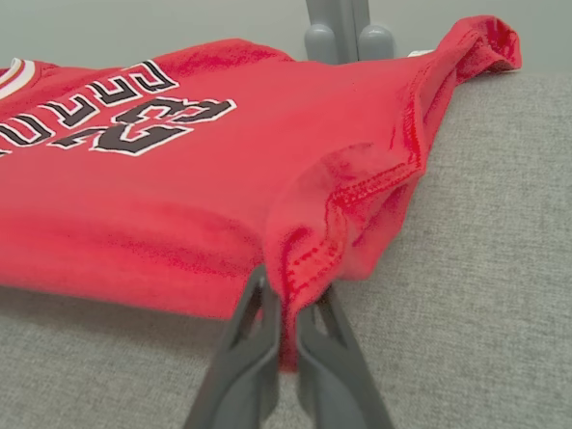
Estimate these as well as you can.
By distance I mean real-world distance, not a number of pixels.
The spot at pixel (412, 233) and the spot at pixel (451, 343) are 5.3 cm apart.
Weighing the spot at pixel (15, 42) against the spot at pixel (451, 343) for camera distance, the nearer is the spot at pixel (451, 343).
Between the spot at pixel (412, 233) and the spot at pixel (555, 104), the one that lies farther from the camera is the spot at pixel (555, 104).
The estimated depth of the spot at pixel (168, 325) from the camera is 19.4 cm.
